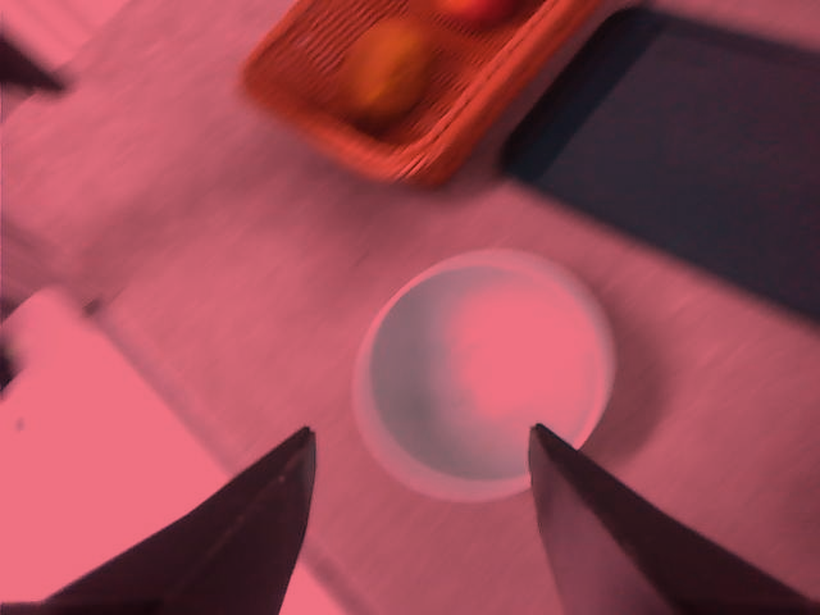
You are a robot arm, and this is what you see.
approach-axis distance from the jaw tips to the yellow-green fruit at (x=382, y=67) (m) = 0.306
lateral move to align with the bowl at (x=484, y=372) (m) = 0.036 right
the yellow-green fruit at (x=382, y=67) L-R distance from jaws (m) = 0.025 left
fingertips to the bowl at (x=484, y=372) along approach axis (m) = 0.187
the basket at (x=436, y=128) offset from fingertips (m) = 0.009 right; 0.047 up; 0.242 forward
